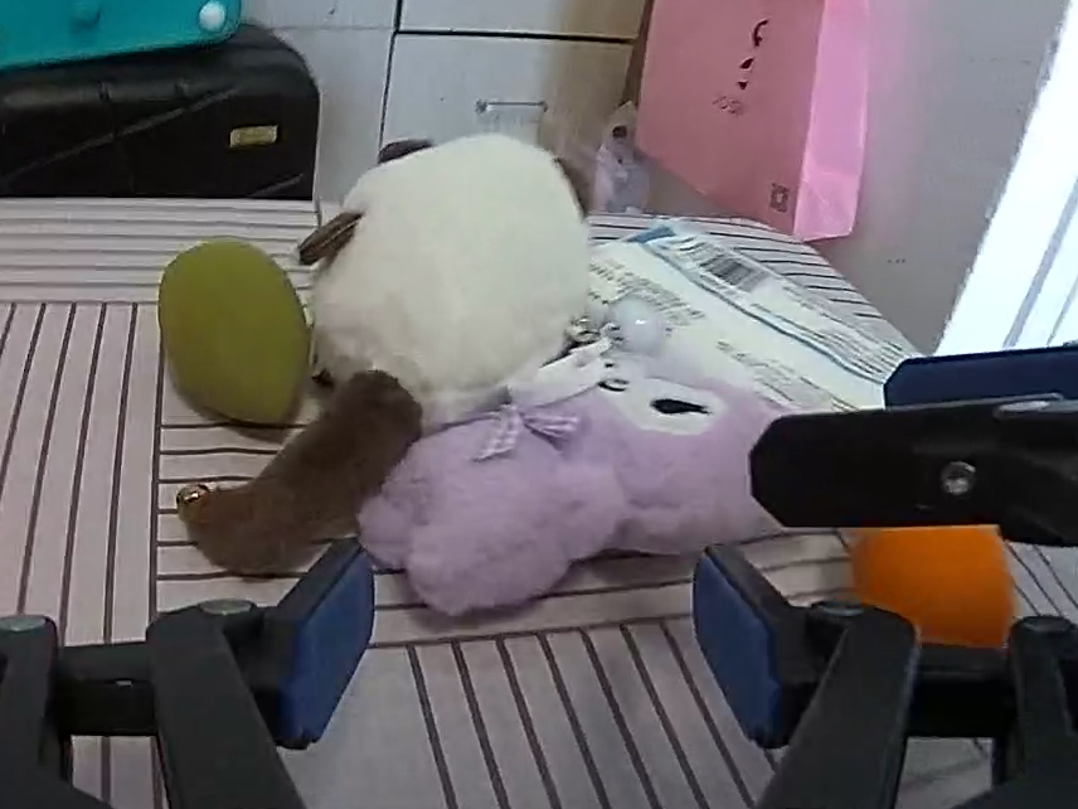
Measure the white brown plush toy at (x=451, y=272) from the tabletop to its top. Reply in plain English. The white brown plush toy at (x=451, y=272) rises 70 mm from the tabletop.
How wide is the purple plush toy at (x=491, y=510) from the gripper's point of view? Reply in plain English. In reality, the purple plush toy at (x=491, y=510) is 44 mm wide.
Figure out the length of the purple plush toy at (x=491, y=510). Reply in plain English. Measured along its longest side, the purple plush toy at (x=491, y=510) is about 98 mm.
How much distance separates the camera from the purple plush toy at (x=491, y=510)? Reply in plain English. The distance from the camera to the purple plush toy at (x=491, y=510) comes out to 194 mm.
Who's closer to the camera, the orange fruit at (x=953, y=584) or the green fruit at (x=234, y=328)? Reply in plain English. Depth-wise, of the orange fruit at (x=953, y=584) and the green fruit at (x=234, y=328), the nearer is the orange fruit.
